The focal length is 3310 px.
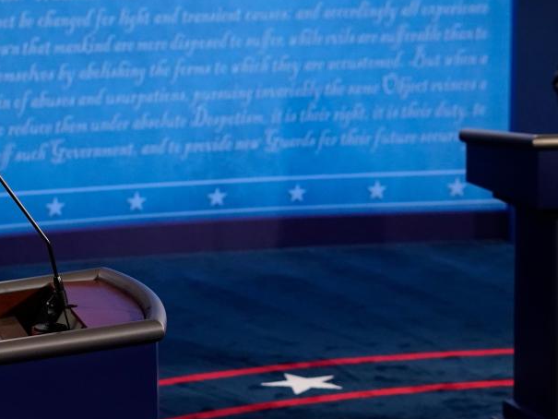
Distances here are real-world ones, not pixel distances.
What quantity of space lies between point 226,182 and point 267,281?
5.78ft

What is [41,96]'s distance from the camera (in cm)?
1814

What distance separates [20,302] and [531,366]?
429 centimetres

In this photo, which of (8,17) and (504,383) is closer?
(504,383)

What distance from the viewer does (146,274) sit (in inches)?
700

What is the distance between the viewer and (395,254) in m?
18.8

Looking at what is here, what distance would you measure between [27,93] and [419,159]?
2.60 metres

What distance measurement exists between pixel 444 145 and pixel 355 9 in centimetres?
103

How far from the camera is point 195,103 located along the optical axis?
18.8 m

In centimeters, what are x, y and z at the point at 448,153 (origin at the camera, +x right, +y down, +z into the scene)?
(100, -33, 1949)

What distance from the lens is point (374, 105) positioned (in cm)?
1921

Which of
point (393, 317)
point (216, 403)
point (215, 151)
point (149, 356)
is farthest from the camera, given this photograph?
point (215, 151)

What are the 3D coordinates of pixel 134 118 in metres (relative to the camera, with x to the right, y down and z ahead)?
(-0.81, -0.51, 18.56)

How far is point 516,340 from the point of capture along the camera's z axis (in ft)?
36.8

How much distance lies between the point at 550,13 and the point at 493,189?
7853mm

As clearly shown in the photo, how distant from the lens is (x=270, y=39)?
61.9 feet

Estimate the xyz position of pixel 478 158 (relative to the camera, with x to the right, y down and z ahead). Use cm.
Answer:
(68, -18, 1136)

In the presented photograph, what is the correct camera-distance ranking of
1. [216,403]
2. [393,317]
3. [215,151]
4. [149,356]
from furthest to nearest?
1. [215,151]
2. [393,317]
3. [216,403]
4. [149,356]

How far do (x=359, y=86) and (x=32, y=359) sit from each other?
1340cm

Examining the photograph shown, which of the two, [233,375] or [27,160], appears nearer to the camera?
[233,375]

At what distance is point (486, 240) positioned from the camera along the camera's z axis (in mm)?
19598

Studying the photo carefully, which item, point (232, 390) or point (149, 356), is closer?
point (149, 356)

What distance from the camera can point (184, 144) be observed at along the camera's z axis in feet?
61.6
